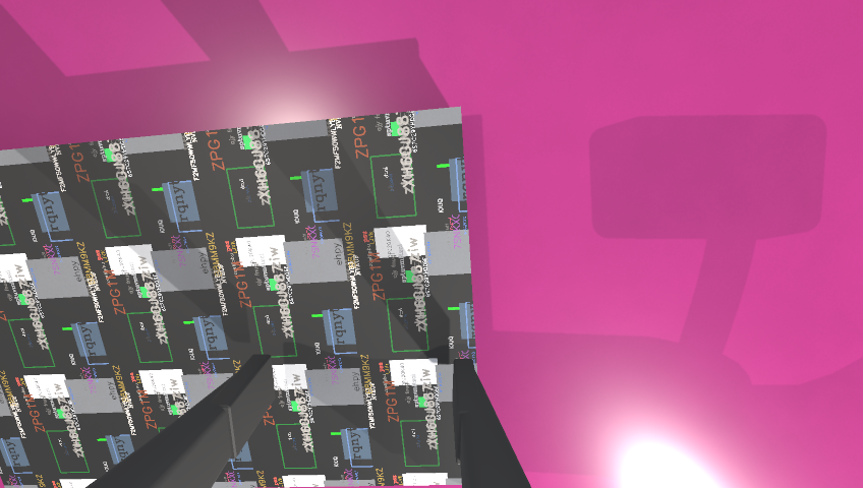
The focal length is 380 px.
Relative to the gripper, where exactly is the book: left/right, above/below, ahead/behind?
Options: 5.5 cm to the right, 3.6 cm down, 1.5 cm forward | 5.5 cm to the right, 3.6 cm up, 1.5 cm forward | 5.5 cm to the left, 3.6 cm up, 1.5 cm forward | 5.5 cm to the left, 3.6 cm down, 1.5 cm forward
5.5 cm to the left, 3.6 cm up, 1.5 cm forward
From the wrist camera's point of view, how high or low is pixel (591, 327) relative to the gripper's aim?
1.1 cm up
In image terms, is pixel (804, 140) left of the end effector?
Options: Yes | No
No
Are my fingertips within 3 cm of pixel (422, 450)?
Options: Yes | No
No
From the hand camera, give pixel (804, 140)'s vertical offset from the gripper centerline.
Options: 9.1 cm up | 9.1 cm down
9.1 cm up
